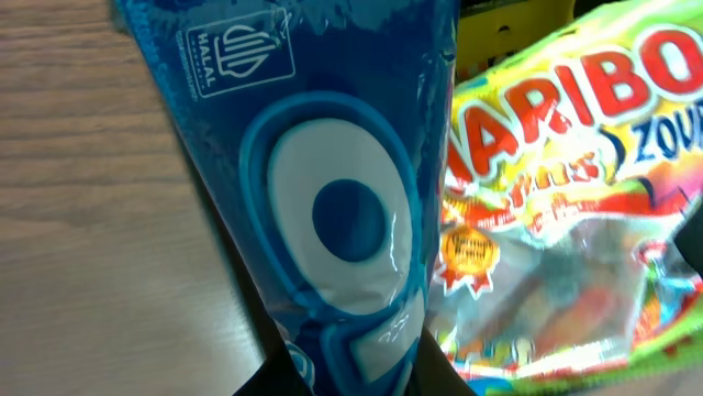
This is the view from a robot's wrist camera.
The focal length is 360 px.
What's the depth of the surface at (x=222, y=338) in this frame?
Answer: 21.2 cm
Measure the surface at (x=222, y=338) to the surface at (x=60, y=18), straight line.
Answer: 18.4 cm
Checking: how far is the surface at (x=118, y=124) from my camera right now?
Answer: 17.9 cm
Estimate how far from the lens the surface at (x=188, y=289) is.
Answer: 20.3 cm
